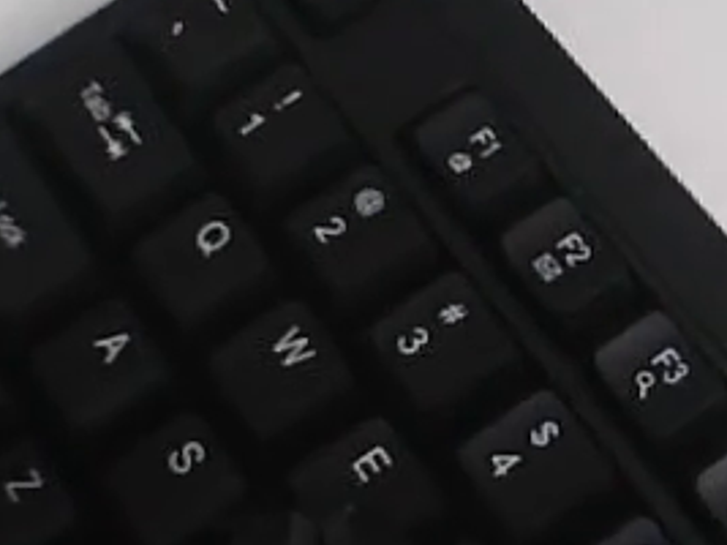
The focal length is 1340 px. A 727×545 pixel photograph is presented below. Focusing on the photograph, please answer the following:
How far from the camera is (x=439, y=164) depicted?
0.580 feet

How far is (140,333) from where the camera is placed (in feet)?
0.565

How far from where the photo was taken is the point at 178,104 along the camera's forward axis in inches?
7.24

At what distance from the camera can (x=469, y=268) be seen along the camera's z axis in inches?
6.85

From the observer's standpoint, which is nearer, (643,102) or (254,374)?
(254,374)

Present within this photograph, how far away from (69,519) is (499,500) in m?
0.053

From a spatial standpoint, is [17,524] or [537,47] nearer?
[17,524]

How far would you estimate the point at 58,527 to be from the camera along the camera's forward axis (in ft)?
0.540

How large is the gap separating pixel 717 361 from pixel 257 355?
0.187 ft

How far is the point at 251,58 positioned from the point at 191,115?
11 mm

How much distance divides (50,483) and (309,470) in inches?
1.29

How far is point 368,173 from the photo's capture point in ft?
0.582

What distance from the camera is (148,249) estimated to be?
0.577 feet

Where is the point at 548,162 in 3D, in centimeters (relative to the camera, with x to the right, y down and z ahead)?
(2.4, -1.4, 17.8)

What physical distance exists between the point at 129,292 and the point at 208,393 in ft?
0.058

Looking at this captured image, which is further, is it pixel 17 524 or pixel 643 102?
pixel 643 102

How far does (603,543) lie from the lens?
0.521ft

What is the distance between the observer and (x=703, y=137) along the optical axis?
0.646 feet

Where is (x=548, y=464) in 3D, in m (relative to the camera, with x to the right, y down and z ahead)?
(0.022, 0.023, 0.163)

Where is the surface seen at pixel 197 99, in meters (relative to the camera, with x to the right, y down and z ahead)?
(-0.023, -0.024, 0.183)
